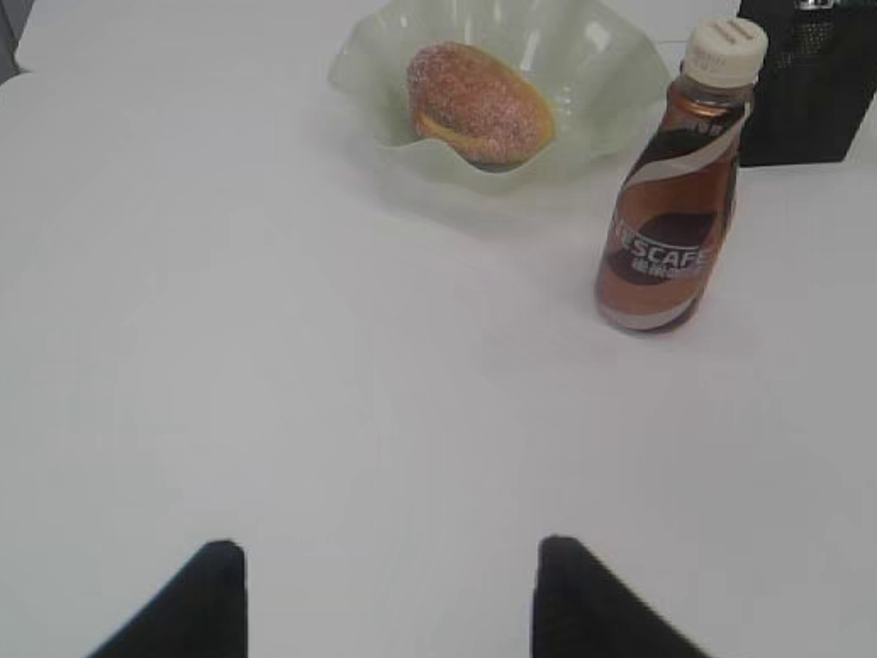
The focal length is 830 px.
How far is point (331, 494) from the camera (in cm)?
41.0
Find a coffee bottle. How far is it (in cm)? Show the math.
Pixel: (672, 211)
Opposite edges: (636, 161), (733, 187)
Apparent span = √((733 - 636)² + (187 - 161)²) = 100 px
True span ≈ 4.6 cm
Depth = focal length · true span / apparent span = 830 · 4.6 / 100 = 38.2 cm
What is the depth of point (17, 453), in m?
0.431
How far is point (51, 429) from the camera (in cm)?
44.0
